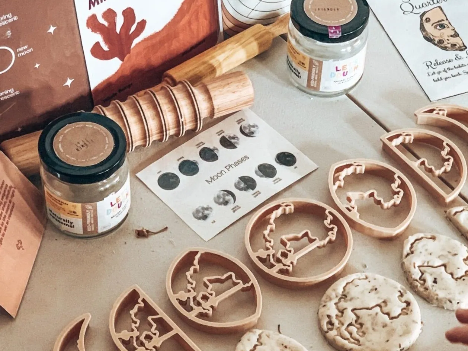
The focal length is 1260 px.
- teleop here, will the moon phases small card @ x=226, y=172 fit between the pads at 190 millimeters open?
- yes
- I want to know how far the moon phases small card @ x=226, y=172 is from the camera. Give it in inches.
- The moon phases small card @ x=226, y=172 sits about 41.3 inches away.
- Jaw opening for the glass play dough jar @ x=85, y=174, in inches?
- Probably around 2.6 inches.
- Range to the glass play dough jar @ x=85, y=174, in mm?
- That's 931 millimeters.
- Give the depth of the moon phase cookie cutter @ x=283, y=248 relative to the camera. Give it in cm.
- That's 101.7 centimeters.
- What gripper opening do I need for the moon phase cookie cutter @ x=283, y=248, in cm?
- The moon phase cookie cutter @ x=283, y=248: about 8.6 centimeters.
